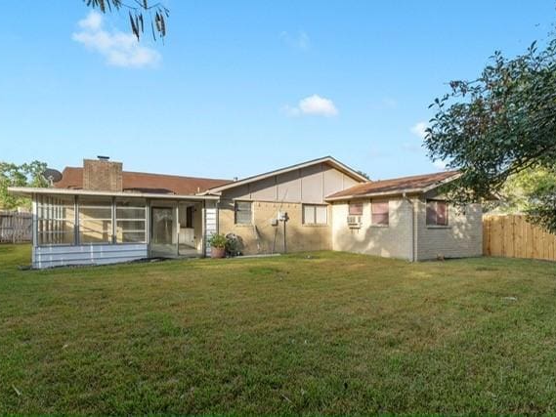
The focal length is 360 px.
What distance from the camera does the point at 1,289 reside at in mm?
6929

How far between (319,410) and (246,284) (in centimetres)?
518

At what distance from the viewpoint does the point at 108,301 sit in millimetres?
6122

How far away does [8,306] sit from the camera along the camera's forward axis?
5.62 m

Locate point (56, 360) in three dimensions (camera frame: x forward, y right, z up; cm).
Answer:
(356, -220, -151)

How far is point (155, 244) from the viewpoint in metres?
14.1

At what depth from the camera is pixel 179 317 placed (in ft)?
16.8

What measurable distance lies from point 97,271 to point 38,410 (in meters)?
8.03

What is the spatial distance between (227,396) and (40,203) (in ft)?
36.5

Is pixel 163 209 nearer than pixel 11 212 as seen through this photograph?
Yes

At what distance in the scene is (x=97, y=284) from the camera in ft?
25.3

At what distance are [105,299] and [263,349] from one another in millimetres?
3681

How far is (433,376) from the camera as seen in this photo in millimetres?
3342

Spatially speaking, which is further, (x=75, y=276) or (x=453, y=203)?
(x=75, y=276)

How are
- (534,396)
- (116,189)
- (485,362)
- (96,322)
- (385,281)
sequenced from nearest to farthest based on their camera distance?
(534,396), (485,362), (96,322), (385,281), (116,189)

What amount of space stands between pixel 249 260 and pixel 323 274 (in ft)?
12.9

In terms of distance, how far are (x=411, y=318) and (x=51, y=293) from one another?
6286 millimetres

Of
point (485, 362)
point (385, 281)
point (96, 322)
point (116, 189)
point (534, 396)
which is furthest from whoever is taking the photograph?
point (116, 189)

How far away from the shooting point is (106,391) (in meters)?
2.96

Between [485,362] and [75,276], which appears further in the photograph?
[75,276]

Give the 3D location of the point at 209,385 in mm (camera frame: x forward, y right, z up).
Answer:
(3093, -585, -1511)

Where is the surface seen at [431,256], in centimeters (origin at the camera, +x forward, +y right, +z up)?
(1343, 563, -176)

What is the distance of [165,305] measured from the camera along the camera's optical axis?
232 inches
